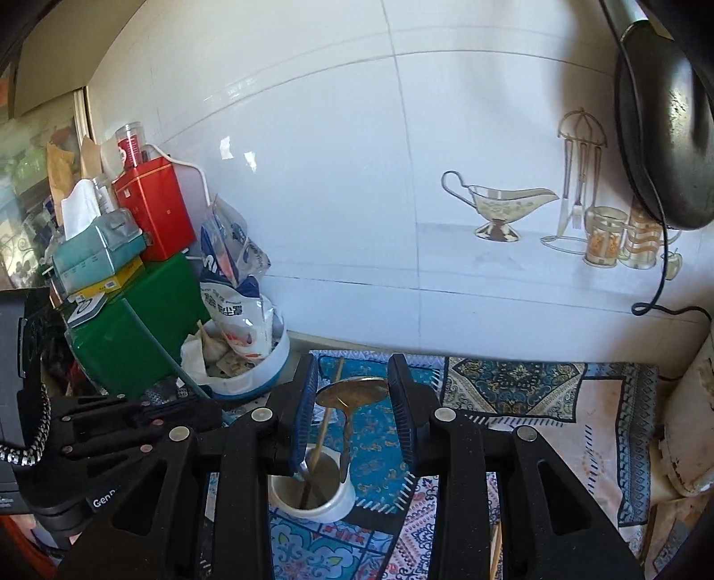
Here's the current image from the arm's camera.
For this image, determine the depth of the brass spoon at column 353, row 393. Roughly is fine.
~11 cm

Distance from the white cup at column 313, row 493 to pixel column 509, row 367? Roughly is fine.
~32 cm

What's the range from the camera to the patterned cloth at column 513, row 388? Roughly is fine.
~37 cm

How far off is the white cup at column 313, row 493 from whoever took this picture? Roughly is fine.
~27 cm

Estimate the camera's range to pixel column 381, row 428. Roughly is fine.
~38 cm

Work out how far pixel column 509, row 367 is from the camera's viewpoint. Roughly is fine.
~35 cm

Let me know the depth of pixel column 325, row 324. Roughly is fine.
~47 cm

